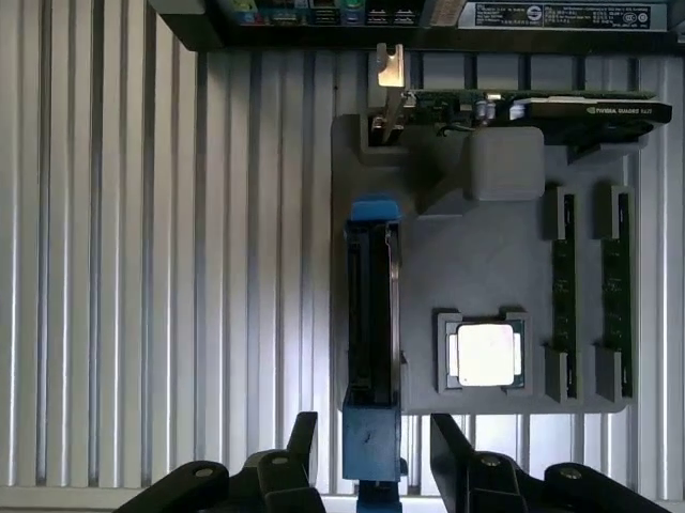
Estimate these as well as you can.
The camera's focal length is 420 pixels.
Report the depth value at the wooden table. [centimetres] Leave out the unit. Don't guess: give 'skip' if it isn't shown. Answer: skip
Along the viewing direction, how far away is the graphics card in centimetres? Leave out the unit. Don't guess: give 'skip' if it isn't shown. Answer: 21.9
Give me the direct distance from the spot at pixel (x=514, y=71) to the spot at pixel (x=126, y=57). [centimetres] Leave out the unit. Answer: 28.2
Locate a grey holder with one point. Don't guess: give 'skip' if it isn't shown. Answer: (x=428, y=268)
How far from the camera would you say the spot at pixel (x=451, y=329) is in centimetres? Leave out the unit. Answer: 28.1
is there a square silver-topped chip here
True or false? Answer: True
